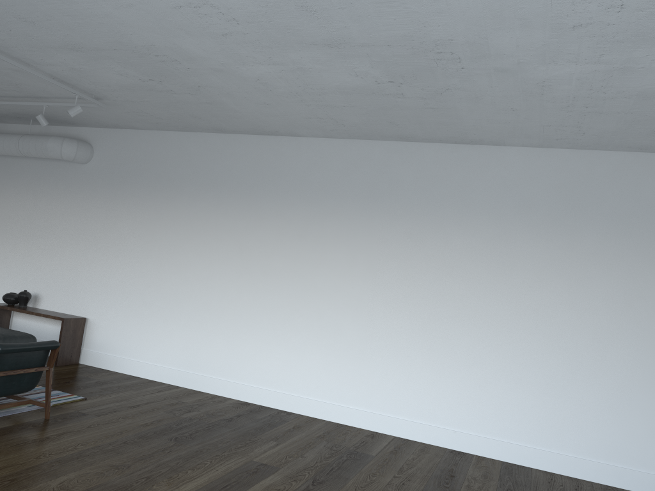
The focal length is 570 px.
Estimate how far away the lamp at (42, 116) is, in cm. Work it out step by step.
Opposite edges: (44, 105), (47, 124)
True size ≈ 23.9 cm
Size in the image = √((47 - 44)² + (124 - 105)²) = 19 px
Depth = focal length · true size / size in the image = 570 · 23.9 / 19 = 717.0 cm
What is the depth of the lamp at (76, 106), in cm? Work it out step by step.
Opposite edges: (78, 94), (67, 112)
True size ≈ 21.9 cm
Size in the image = √((78 - 67)² + (112 - 94)²) = 21 px
Depth = focal length · true size / size in the image = 570 · 21.9 / 21 = 594.4 cm
